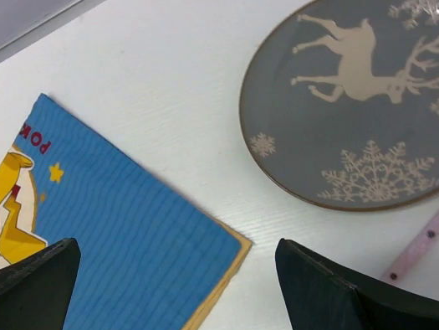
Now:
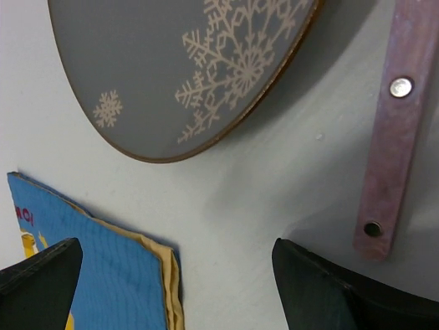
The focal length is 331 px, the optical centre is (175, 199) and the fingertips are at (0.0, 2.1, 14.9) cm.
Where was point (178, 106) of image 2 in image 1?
[321, 178]
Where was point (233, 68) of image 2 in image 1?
[369, 185]
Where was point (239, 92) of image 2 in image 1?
[371, 197]
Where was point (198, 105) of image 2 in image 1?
[338, 186]
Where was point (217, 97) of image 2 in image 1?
[353, 191]
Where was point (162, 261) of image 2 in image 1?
[241, 247]
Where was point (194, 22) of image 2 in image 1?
[354, 150]
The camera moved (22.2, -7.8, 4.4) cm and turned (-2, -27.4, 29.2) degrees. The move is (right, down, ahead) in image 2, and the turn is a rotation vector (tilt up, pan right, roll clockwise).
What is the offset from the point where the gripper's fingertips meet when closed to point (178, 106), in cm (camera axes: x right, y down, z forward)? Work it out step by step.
Match in image 1: (321, 178)
Lens distortion: small
Without the rotation = (321, 178) rotated by (2, 27.4, -29.2) degrees = (526, 5)
Shift in x = 526 - 178 = 348 px
Pixels from centre = 526 - 175 = 351 px
Depth = (focal length × move right - pixels from centre × move ahead) / shift = (331 × 22.2 - 351 × 4.4) / 348 = (7348.2 - 1544.4) / 348 = 5803.8 / 348 = 16.7 cm
Right of the camera = (x - centre x) × depth / focal length = (178 - 175) × 16.7 / 331 = 0.2 cm
Down from the camera = (y - centre y) × depth / focal length = (106 - 199) × 16.7 / 331 = -4.7 cm
From the fingertips = (right, down, depth) - fingertips = (0.2, -4.7, 16.7) - (0.0, 2.1, 14.9) = (0.2, -6.8, 1.8) cm
Between the fingers? no
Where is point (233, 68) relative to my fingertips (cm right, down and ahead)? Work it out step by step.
Match in image 1: (369, 185)
Lens distortion: small
Without the rotation = (369, 185) rotated by (2, 27.4, -29.2) degrees = (627, -41)
Shift in x = 627 - 233 = 394 px
Pixels from centre = 627 - 175 = 452 px
Depth = (focal length × move right - pixels from centre × move ahead) / shift = (331 × 22.2 - 452 × 4.4) / 394 = (7348.2 - 1988.8) / 394 = 5359.4 / 394 = 13.6 cm
Right of the camera = (x - centre x) × depth / focal length = (233 - 175) × 13.6 / 331 = 2.4 cm
Down from the camera = (y - centre y) × depth / focal length = (68 - 199) × 13.6 / 331 = -5.4 cm
From the fingertips = (right, down, depth) - fingertips = (2.4, -5.4, 13.6) - (0.0, 2.1, 14.9) = (2.4, -7.5, -1.3) cm
Between the fingers? no
